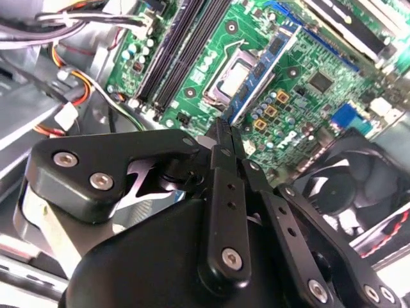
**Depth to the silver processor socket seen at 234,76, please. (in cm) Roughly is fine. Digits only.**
25

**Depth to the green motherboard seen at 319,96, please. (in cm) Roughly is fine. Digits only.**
26

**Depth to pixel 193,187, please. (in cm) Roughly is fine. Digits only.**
11

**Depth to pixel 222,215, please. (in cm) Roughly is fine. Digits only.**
8

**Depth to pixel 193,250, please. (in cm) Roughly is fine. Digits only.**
7

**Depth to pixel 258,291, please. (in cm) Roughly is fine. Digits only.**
7

